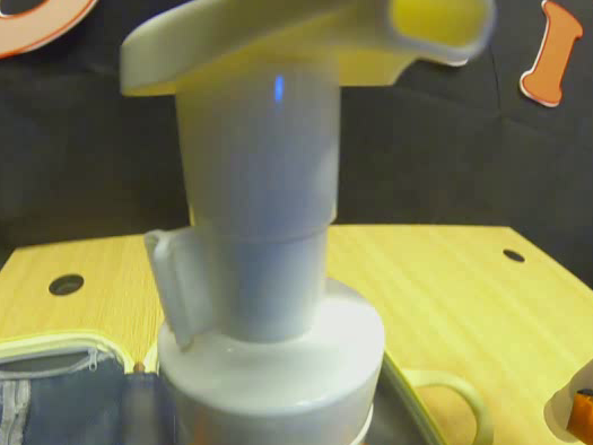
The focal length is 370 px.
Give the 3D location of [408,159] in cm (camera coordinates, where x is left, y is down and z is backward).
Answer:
(-20.3, -13.8, -63.9)

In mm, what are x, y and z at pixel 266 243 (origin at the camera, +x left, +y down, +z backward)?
(5, 4, -65)

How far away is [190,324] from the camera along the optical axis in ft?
0.240

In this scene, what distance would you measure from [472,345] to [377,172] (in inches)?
14.54

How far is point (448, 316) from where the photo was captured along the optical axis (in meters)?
0.489

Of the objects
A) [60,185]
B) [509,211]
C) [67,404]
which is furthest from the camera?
[509,211]

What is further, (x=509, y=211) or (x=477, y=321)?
(x=509, y=211)

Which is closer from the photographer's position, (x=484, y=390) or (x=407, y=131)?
(x=484, y=390)

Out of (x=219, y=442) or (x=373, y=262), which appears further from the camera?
(x=373, y=262)

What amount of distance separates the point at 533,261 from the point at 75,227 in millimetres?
928

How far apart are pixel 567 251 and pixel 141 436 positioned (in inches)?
48.31

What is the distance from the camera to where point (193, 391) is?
0.064m

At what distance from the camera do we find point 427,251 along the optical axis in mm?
668

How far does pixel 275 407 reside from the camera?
0.060m

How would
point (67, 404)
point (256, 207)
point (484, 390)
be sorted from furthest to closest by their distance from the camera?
point (484, 390) > point (67, 404) > point (256, 207)

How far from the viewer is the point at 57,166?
1.514 feet

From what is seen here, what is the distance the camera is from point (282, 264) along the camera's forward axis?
0.067 m

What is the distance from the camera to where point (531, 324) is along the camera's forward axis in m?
0.485

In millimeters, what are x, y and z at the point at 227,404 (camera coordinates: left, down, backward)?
(14, 40, -61)

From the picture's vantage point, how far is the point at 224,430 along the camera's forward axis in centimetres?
6.4

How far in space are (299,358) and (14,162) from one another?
582mm

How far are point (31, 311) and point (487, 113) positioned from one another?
85.8cm

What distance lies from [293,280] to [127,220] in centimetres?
56.6
